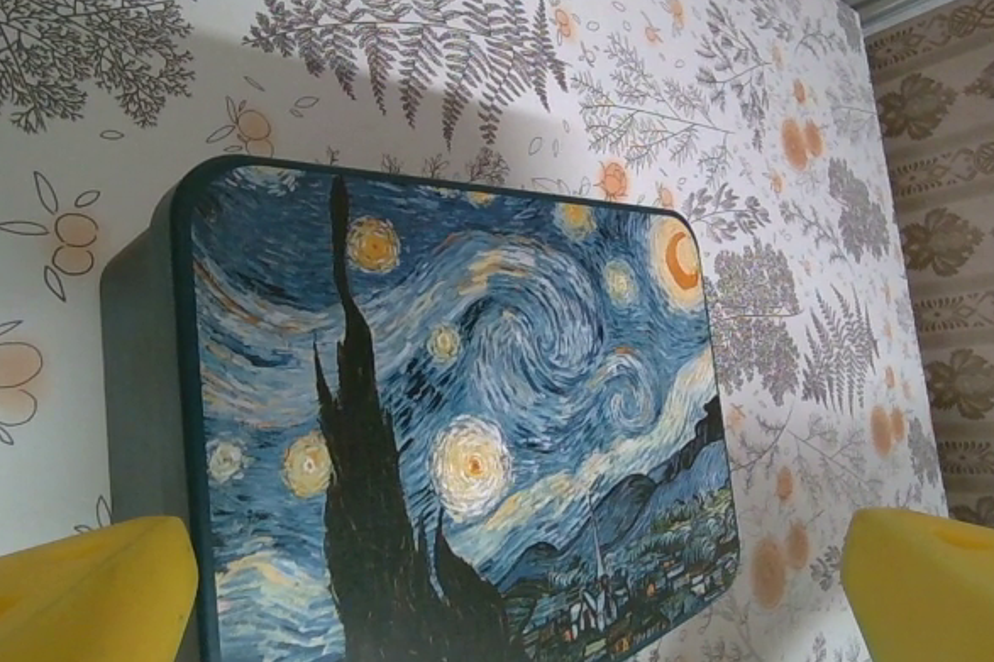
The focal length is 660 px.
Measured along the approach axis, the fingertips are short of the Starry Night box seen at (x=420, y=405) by 5.1cm.
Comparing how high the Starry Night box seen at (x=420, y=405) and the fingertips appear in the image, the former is higher.
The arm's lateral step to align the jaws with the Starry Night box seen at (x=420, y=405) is 2.1cm left.
